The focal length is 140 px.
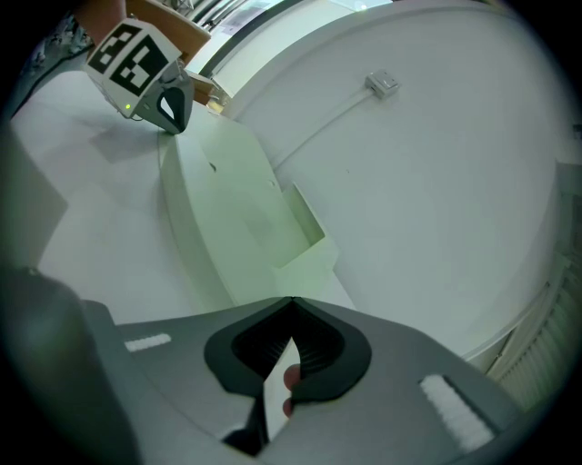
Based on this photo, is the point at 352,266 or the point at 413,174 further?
the point at 352,266

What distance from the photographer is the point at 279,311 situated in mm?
84

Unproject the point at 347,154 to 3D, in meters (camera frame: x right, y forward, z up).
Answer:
(0.175, 0.390, 0.242)

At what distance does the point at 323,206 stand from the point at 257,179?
0.235 metres

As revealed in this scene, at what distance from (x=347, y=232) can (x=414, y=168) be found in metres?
0.309

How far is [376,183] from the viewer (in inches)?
15.19

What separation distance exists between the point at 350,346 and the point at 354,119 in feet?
1.751

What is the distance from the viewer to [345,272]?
0.506 metres

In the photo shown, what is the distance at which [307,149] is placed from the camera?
42.5 cm

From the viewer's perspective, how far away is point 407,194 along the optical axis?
1.180 feet

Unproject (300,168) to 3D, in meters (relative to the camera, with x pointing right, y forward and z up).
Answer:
(0.025, 0.452, 0.215)

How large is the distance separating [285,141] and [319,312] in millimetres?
516

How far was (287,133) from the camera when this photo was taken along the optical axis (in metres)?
0.427

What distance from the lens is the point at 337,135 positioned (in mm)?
382

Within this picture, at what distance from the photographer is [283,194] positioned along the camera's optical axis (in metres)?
0.408

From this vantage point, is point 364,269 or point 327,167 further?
point 364,269
